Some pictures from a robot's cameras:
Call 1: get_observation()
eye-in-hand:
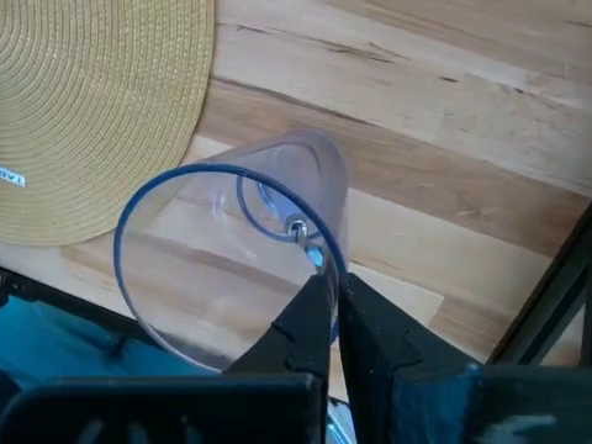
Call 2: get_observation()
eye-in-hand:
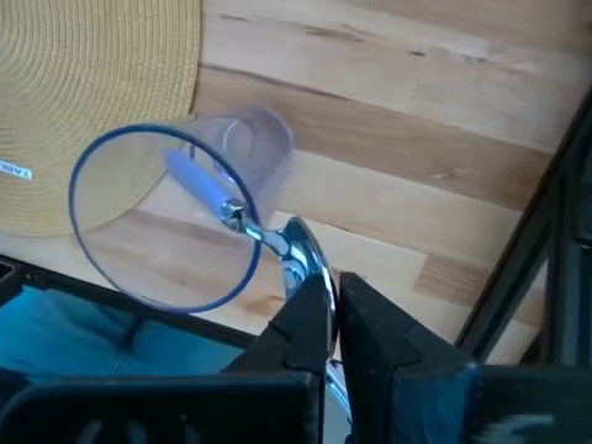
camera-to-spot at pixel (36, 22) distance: 29.1 cm.
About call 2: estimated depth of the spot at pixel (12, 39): 29.9 cm.
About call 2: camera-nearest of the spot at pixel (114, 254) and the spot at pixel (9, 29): The spot at pixel (9, 29).
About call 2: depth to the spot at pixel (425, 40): 25.6 cm.
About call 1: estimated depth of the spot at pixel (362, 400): 7.8 cm.
